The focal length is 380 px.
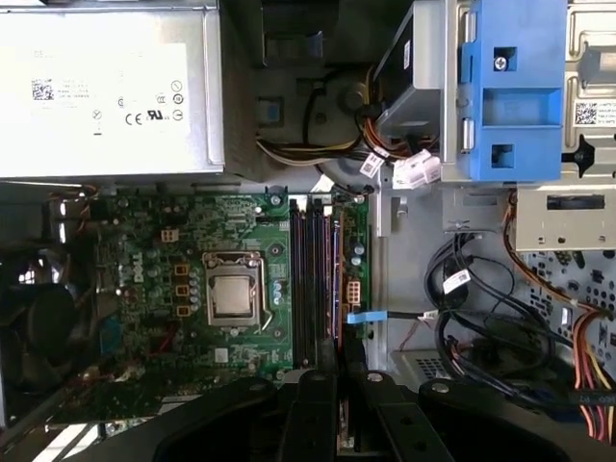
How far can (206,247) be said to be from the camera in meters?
0.33

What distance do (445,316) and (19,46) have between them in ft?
1.07

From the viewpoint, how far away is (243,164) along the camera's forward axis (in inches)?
9.29

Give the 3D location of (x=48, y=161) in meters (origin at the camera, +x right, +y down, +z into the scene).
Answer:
(-0.127, -0.036, 0.184)

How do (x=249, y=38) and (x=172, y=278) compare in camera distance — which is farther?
(x=172, y=278)

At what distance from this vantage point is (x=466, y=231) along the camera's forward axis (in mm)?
290

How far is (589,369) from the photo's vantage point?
0.21 meters

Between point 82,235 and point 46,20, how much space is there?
161 millimetres

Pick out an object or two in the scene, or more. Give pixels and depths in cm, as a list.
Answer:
- motherboard (192, 251): 33.3 cm
- power supply (106, 92): 18.1 cm
- CPU socket (232, 294): 33.2 cm
- blue drive caddy (511, 86): 17.1 cm

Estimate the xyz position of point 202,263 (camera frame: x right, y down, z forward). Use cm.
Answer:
(-9.3, 2.5, 33.4)

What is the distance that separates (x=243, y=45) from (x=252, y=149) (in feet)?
0.23

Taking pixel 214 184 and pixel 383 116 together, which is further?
pixel 214 184

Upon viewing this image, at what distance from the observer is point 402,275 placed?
1.160ft

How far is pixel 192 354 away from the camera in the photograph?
34.3 cm

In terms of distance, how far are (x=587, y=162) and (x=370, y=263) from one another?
19.1 centimetres

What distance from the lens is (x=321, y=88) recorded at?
32.8cm

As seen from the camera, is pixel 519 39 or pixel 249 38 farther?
pixel 249 38

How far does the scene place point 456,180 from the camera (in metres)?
0.18
